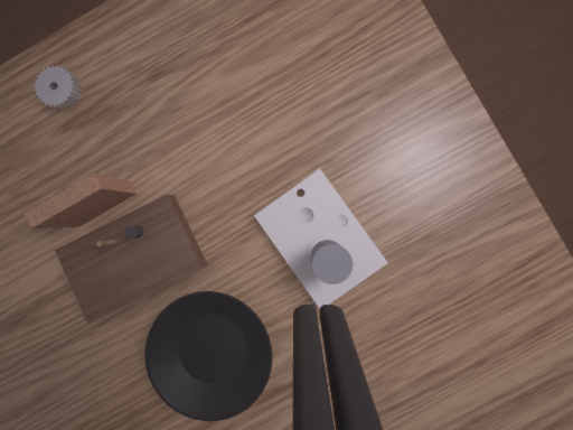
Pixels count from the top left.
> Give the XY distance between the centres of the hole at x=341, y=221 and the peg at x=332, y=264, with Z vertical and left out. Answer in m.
0.047
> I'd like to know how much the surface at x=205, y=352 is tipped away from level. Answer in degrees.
0
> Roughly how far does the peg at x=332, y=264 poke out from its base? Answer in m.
0.061
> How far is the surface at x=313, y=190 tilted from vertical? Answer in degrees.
90
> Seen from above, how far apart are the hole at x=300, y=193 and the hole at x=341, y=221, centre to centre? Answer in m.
0.061
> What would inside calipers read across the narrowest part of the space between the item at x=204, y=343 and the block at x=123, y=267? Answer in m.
0.020
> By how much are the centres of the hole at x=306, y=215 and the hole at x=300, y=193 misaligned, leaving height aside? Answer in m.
0.029
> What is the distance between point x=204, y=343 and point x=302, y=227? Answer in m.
0.195
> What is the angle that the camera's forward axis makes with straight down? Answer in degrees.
3
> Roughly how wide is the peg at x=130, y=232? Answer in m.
0.016
